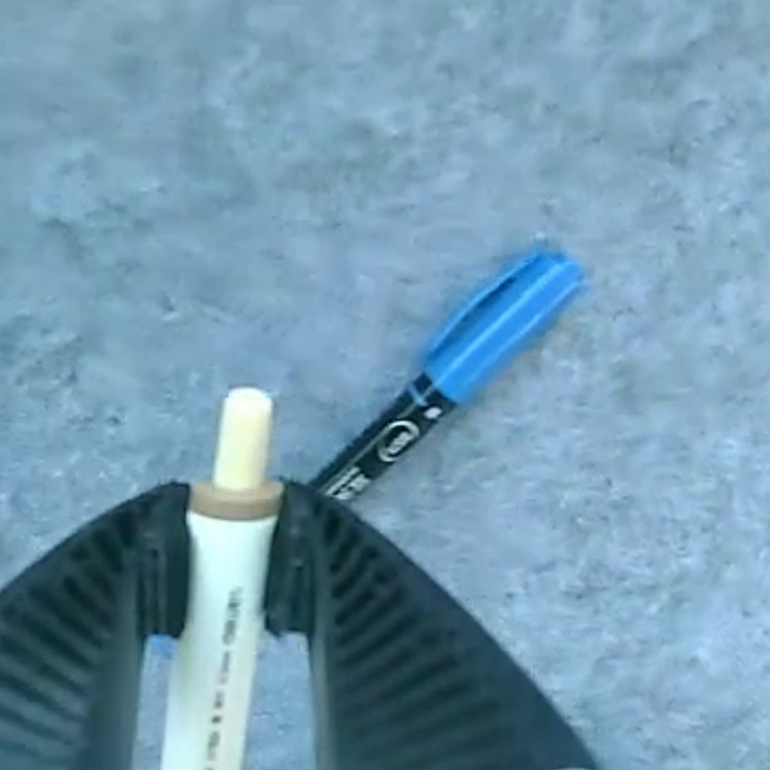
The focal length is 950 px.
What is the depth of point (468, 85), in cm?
20.7
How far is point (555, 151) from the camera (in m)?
0.209
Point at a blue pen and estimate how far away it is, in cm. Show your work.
Pixel: (523, 299)
Edges: (426, 354), (467, 399)
Span in pixels = √((467 − 426)² + (399 − 354)²) = 61 px
Real span ≈ 1.4 cm
Distance from the camera = focal length × real span ÷ span in pixels = 950 × 1.4 ÷ 61 = 21.8 cm
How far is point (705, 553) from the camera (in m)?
0.234
